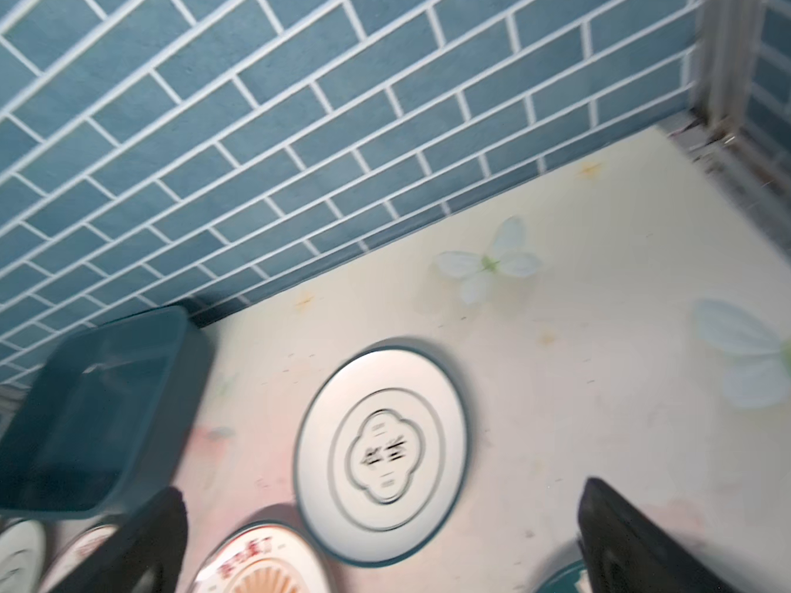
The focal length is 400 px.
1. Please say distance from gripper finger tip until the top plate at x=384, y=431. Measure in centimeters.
31.1 cm
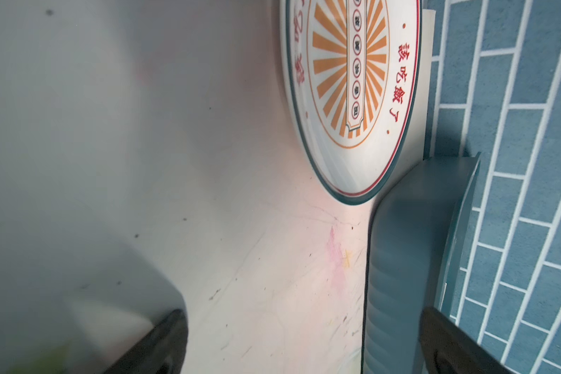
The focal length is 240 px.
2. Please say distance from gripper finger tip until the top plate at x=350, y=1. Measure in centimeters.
15.9 cm
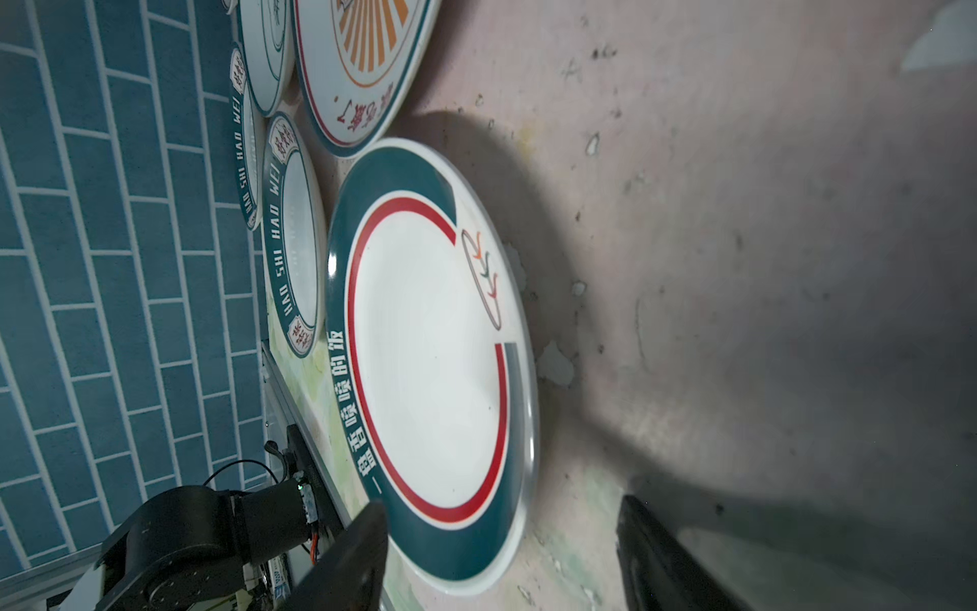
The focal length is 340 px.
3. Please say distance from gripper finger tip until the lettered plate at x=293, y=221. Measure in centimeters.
32.3 cm
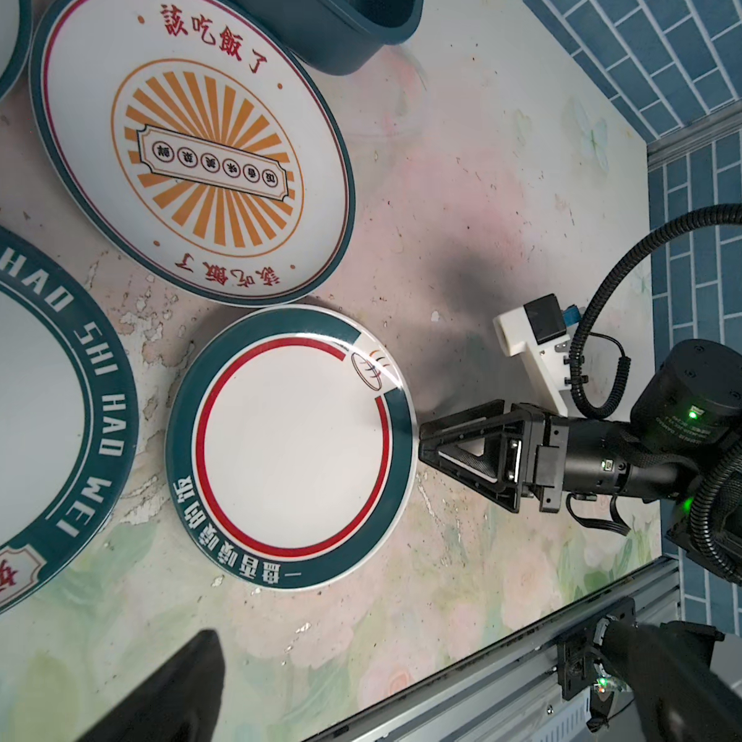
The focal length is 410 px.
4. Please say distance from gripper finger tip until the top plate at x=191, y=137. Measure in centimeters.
30.4 cm
